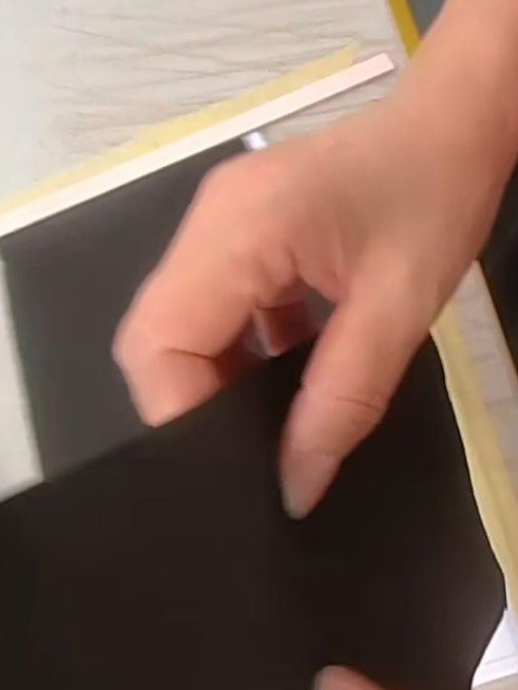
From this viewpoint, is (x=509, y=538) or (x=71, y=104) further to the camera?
(x=71, y=104)

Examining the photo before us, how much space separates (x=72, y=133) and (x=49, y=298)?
0.081m

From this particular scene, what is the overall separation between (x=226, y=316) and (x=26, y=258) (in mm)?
196

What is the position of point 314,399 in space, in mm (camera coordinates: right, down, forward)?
(15, 13, 174)

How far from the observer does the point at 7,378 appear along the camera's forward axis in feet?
1.053

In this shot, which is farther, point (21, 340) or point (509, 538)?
point (21, 340)

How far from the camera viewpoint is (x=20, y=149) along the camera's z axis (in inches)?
13.35

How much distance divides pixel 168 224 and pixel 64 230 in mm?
46

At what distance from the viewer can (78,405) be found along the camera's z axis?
323mm

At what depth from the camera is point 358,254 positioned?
0.557 ft

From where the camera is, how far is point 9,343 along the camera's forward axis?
1.061 feet

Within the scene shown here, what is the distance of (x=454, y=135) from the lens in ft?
0.588

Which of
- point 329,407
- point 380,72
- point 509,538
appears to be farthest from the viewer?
point 380,72

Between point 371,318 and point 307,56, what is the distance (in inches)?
8.31

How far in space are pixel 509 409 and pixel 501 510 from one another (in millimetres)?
42

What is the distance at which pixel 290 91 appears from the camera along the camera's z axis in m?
0.328

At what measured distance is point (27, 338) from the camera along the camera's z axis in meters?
0.324

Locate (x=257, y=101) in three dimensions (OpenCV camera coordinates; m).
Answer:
(0.000, -0.120, 0.329)

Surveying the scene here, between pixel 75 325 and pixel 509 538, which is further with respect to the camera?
pixel 75 325

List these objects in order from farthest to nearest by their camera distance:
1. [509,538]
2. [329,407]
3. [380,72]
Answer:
1. [380,72]
2. [509,538]
3. [329,407]

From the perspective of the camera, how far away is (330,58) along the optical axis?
32.9 cm

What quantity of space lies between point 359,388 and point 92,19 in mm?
271

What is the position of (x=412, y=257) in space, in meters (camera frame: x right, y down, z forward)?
(0.039, -0.022, 0.170)
